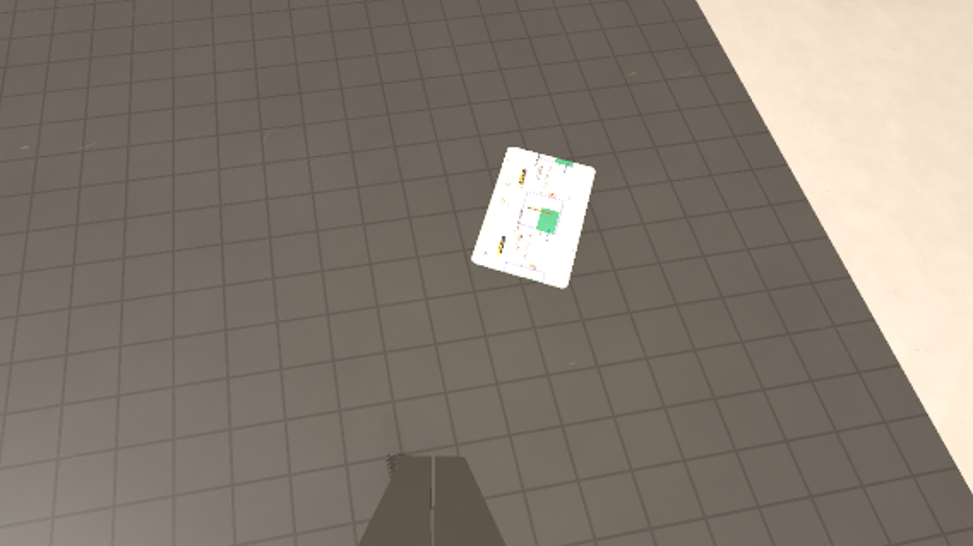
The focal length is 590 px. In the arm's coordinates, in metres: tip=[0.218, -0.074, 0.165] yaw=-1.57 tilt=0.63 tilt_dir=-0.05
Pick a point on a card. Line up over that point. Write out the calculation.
Card: at (535, 218)
Where the gripper would land if lowered straight down: (423, 527)
Gap right in the picture ≈ 0.061 m
Gap up in the picture ≈ 0.167 m
Picture right, in the arm's axes = (cos(yaw), sin(yaw)) = (cos(-1.57), sin(-1.57)) = (0.001, -1.000)
Picture up, in the arm's axes = (-sin(yaw), cos(yaw)) = (1.000, 0.001)
Move = gap right * picture right + gap up * picture up = 0.061 * (0.001, -1.000) + 0.167 * (1.000, 0.001) = (0.167, -0.061) m
New position = tip + move = (0.218, -0.074) + (0.167, -0.061) = (0.385, -0.135) m
Length of the move = sqrt(0.167^2 + (-0.061)^2) = 0.178 m
Lined up before the move (within 0.02 m)? 0.178 >= 0.02, so no
